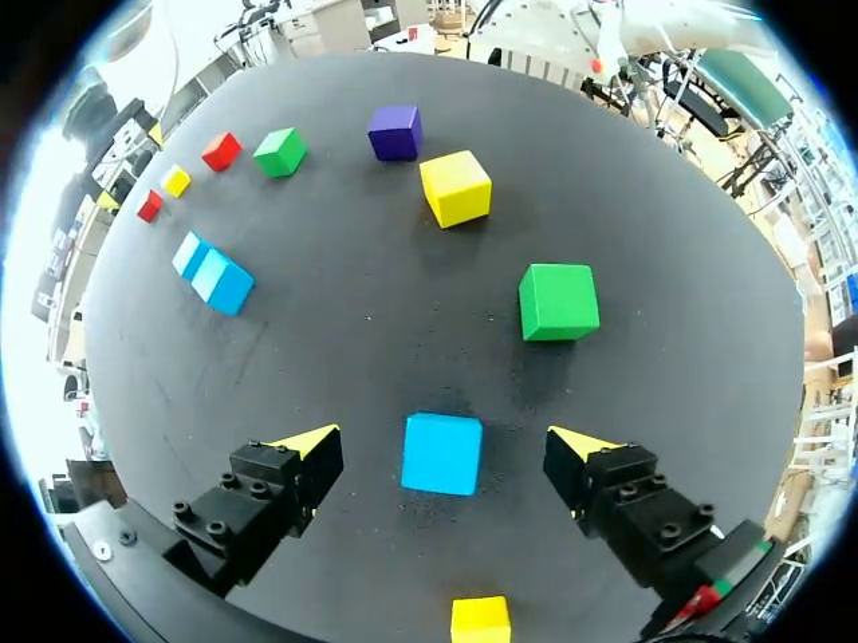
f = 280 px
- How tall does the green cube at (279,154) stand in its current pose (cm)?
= 3.1
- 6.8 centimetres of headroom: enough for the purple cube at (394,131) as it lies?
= yes
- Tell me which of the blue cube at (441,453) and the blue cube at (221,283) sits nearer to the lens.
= blue cube at (441,453)
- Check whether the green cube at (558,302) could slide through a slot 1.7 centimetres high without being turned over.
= no
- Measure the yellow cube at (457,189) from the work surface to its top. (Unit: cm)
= 3.0
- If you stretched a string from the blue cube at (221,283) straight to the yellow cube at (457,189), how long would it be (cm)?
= 15.2
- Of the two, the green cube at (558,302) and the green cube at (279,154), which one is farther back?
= green cube at (279,154)
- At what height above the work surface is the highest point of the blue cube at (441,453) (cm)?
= 3.0
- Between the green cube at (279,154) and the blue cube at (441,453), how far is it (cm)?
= 22.8
